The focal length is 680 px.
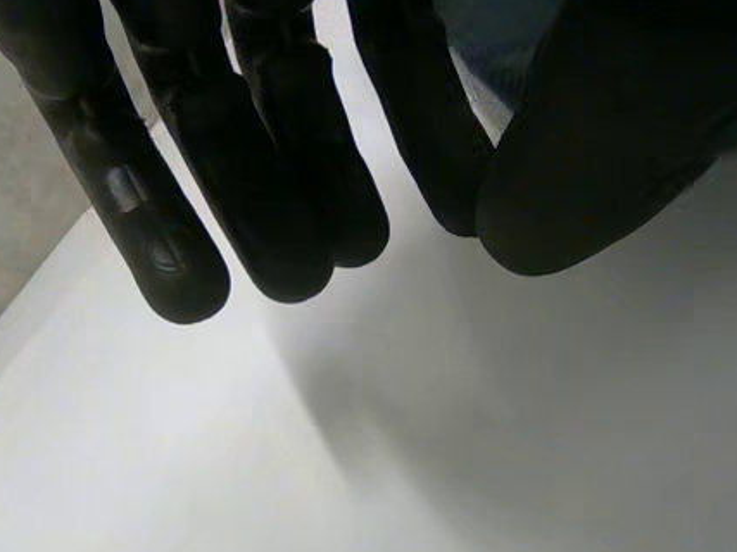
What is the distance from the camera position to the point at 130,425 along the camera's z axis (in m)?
0.249

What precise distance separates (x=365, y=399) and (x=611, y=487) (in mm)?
67

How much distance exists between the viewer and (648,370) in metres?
0.117

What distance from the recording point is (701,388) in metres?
0.108

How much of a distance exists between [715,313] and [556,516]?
44 mm

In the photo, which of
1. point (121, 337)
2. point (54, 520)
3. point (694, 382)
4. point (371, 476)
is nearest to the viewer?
point (694, 382)

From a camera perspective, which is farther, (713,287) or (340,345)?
(340,345)

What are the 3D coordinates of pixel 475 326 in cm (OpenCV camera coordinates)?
(2.4, 1.1, 15.1)

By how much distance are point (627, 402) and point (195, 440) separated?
137mm

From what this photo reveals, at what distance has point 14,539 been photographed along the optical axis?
0.864 ft

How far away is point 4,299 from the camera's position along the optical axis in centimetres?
58.2

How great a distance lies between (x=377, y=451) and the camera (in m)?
0.149

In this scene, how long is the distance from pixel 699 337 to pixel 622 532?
0.035 meters

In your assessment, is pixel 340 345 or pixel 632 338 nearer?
pixel 632 338

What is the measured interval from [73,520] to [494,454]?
17.7 centimetres

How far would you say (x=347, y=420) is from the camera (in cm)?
16.3

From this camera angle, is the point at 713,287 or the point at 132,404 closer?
the point at 713,287

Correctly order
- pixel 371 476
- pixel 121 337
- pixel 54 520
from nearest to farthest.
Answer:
pixel 371 476 < pixel 54 520 < pixel 121 337

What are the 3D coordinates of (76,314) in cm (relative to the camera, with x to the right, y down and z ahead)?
(-17.0, 2.3, 39.2)

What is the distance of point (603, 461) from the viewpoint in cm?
11.2

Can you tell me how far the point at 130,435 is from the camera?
24.4cm

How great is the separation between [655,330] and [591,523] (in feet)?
0.119

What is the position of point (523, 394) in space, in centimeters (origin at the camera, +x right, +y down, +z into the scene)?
(3.0, 2.3, 13.1)
